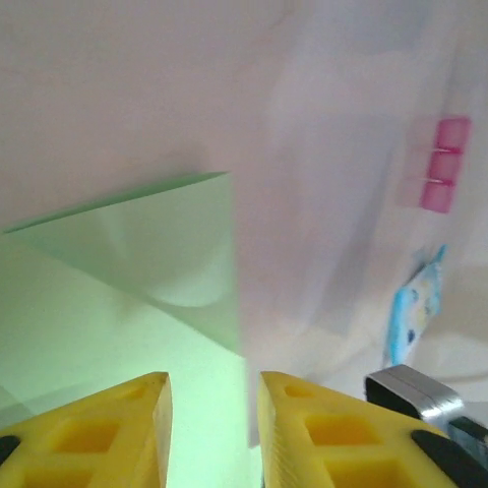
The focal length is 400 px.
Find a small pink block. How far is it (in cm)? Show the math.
Position in the image: (436, 198)
Opposite edges: (434, 211), (440, 183)
Apparent size = sqrt((440 - 434)^2 + (211 - 183)^2) = 29 px
Actual size: about 2.7 cm
Distance from the camera = focal length * actual size / apparent size = 400 * 2.7 / 29 = 37.2 cm
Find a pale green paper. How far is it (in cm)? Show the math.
Position in the image: (159, 244)
Opposite edges: (125, 291), (185, 177)
Apparent size = sqrt((185 - 125)^2 + (291 - 177)^2) = 129 px
Actual size: about 3.5 cm
Distance from the camera = focal length * actual size / apparent size = 400 * 3.5 / 129 = 10.9 cm
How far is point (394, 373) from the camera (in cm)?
20.2
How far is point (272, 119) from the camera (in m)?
0.141
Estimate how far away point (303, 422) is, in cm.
6.8
